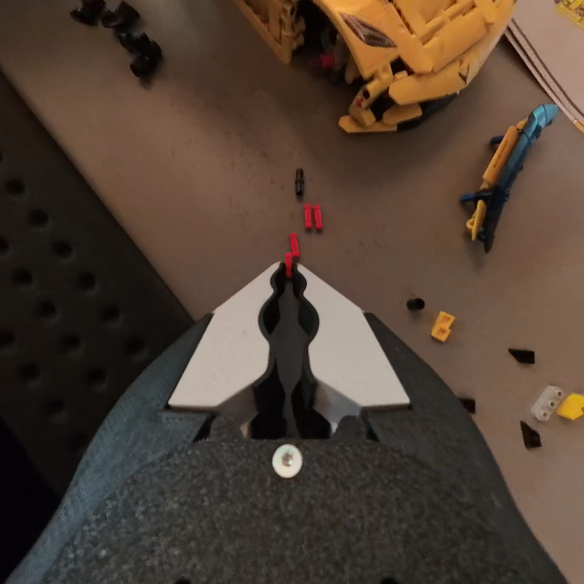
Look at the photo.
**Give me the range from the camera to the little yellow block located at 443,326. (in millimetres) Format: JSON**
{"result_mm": 153}

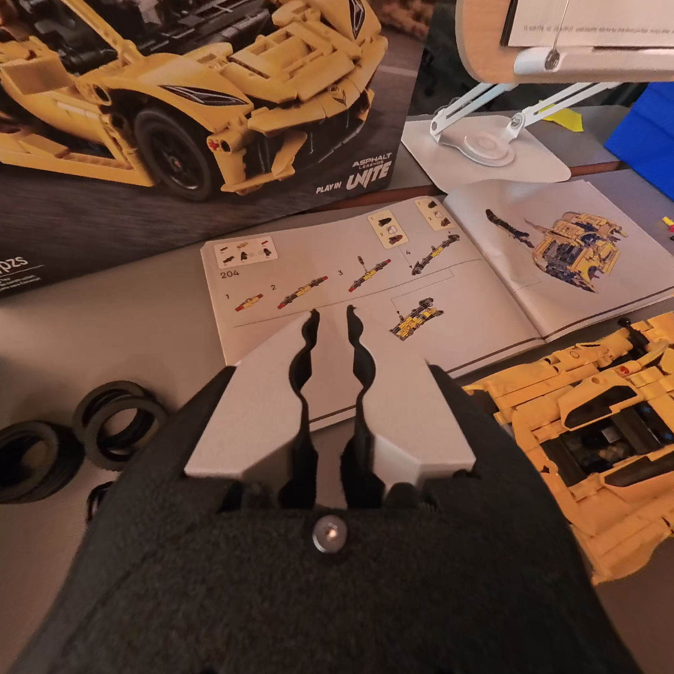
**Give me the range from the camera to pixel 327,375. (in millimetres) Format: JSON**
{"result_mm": 218}

